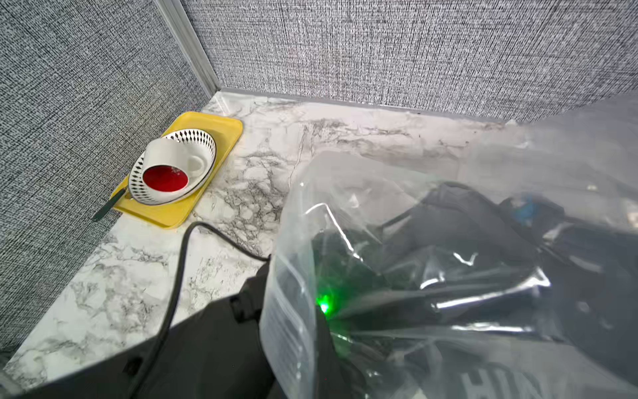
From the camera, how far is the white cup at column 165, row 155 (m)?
0.471
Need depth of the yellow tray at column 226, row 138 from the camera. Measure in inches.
23.4
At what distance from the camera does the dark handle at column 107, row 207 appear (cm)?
50.6
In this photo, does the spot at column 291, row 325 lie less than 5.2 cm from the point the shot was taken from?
Nope
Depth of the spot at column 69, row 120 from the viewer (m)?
0.466
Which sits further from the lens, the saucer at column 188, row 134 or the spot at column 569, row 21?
saucer at column 188, row 134
